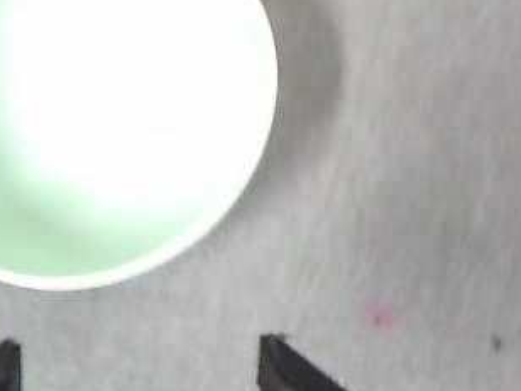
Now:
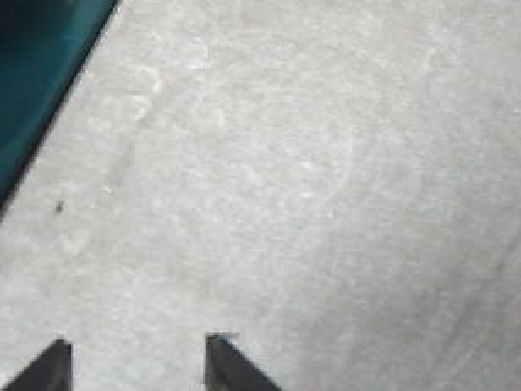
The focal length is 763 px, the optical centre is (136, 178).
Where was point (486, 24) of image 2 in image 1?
out of view
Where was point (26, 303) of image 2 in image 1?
out of view
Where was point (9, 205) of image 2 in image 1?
out of view
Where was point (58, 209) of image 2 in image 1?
out of view
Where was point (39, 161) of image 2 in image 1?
out of view
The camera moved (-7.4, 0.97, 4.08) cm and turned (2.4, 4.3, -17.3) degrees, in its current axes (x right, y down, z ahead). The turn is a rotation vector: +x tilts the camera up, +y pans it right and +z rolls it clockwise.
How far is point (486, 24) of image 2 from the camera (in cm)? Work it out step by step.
In image 1: out of view, so can't triangulate
Depth ≈ 27.5 cm
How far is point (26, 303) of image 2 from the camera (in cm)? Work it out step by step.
In image 1: out of view, so can't triangulate
Depth ≈ 24.8 cm
